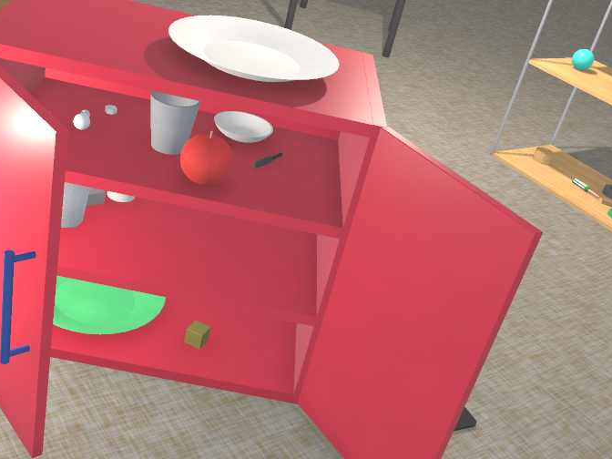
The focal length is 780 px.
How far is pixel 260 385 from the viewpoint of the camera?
1.212 metres

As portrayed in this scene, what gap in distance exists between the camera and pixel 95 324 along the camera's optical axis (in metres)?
1.234

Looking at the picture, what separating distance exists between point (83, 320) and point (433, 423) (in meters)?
0.582

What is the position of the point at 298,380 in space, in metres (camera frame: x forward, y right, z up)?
(1.196, -0.012, -0.230)

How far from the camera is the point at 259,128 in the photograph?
4.129ft

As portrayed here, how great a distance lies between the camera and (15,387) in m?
1.010

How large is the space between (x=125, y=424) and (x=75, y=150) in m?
0.393

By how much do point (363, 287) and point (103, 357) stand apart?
424 millimetres

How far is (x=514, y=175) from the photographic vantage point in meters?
2.217

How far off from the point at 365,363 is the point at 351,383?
0.050 m

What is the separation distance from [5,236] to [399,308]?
0.495m

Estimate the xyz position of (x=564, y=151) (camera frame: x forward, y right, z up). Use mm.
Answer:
(2474, 805, 243)

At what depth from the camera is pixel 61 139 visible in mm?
788

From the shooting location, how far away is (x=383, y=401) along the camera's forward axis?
1055 mm

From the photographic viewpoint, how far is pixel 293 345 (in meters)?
1.315

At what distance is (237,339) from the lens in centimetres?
129.5

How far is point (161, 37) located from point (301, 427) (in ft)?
1.989

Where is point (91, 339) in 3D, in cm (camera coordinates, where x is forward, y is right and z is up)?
(121.2, -33.5, -17.1)
